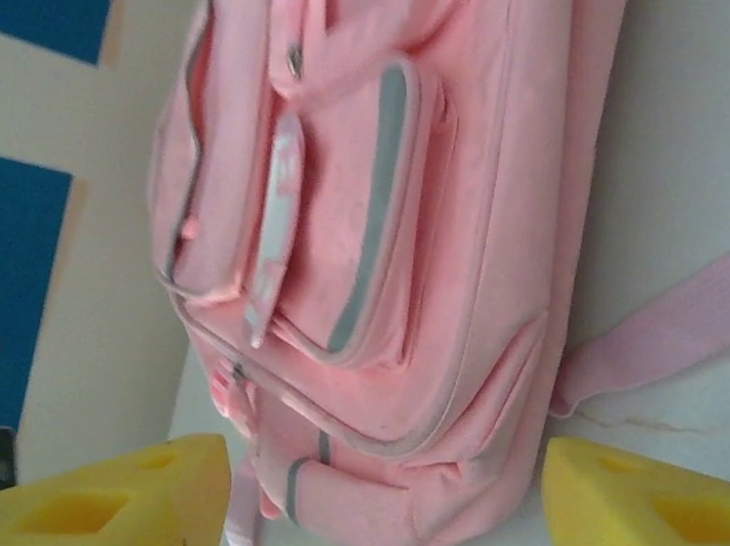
By how much does the camera's distance to the point at <641, 121> exceed its distance to the point at <522, 154>? Give it in cm. Round it. Answer in a sentence. It's 4 centimeters deeper.
I need to know: is the point at <90, 273> nearer the camera than the strap at pixel <712, 308> is? Write 1 for yes and 0 for no. 0
Could you work out the distance between the point at <259, 135> and the point at <226, 41>? Give it in cm. Round it. Tell me briefly. approx 9 centimeters
distance from the point at <2, 405> to the strap at pixel <712, 308>? Give it in cm. Round it. Answer in a sentence. That's roughly 60 centimeters.
Straight-line distance, the point at <90, 273> to the point at <452, 542>? Give it in cm. Round it. Tell me briefly. 49 centimeters or so.
Check: the point at <226, 41> nearer than 60 centimeters to camera? Write 1 for yes and 0 for no. 1
